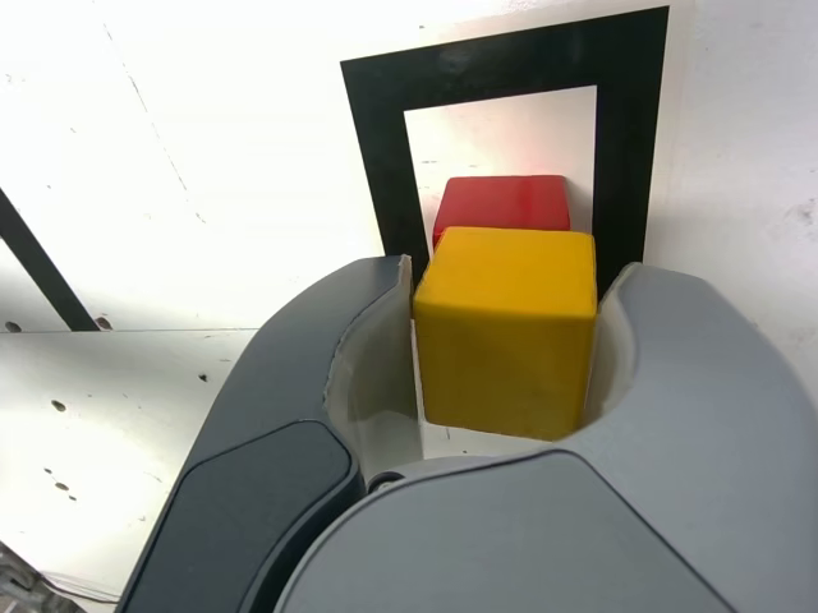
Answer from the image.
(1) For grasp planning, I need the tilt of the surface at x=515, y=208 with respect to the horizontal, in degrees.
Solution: About 87°.
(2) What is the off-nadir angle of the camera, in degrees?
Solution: About 39°.
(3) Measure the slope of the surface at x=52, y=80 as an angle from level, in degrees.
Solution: About 0°.
